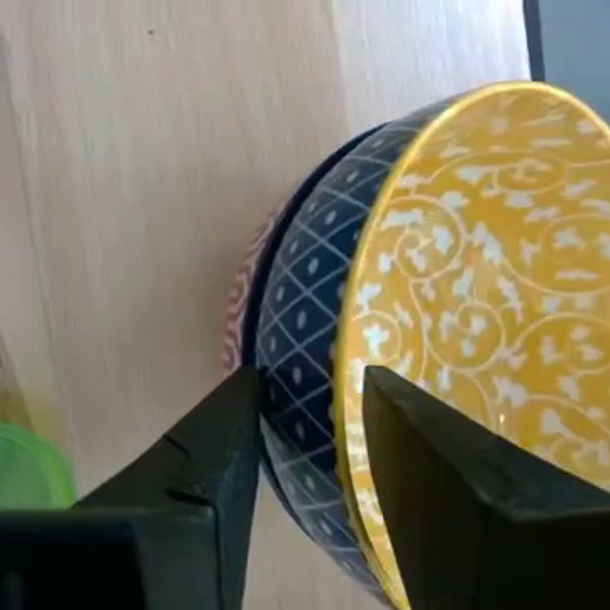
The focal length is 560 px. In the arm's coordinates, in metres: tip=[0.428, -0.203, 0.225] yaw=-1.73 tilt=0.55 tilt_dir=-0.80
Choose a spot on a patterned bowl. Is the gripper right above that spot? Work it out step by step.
Patterned bowl: at (471, 226)
Spot straight below the gripper: (324, 398)
Gap right in the image ≈ 0.059 m
Gap up in the image ≈ 0.045 m
Image right, in the arm's axes = (cos(yaw), sin(yaw)) = (cos(-1.73), sin(-1.73)) = (-0.159, -0.987)
Image up, in the arm's axes = (-sin(yaw), cos(yaw)) = (0.987, -0.159)
Move = gap right * image right + gap up * image up = 0.059 * (-0.159, -0.987) + 0.045 * (0.987, -0.159) = (0.035, -0.065) m
Goal = tip + move = (0.428, -0.203) + (0.035, -0.065) = (0.463, -0.268) m
Length of the move = sqrt(0.035^2 + (-0.065)^2) = 0.074 m
Lined up (within 0.02 m)? 0.074 >= 0.02, so no
